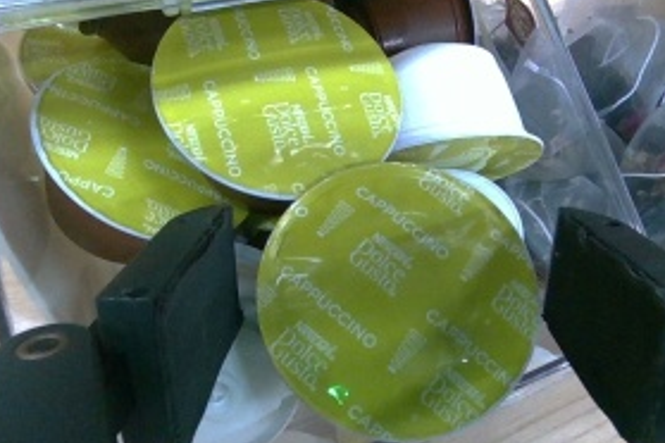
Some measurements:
Operator: For a two-finger grasp, how wide is the green lid located at (399, 284)?
Robot: About 5.2 cm
